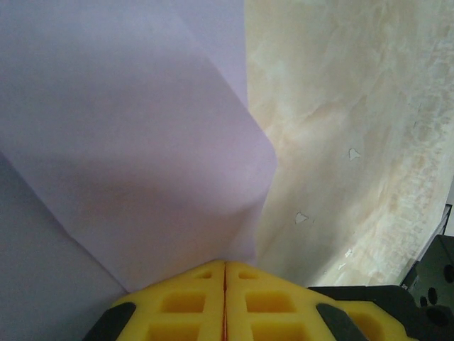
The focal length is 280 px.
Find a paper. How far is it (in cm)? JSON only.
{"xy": [125, 129], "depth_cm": 6.0}
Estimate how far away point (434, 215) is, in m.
0.422
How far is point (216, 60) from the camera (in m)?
0.072
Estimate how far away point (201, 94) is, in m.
0.072
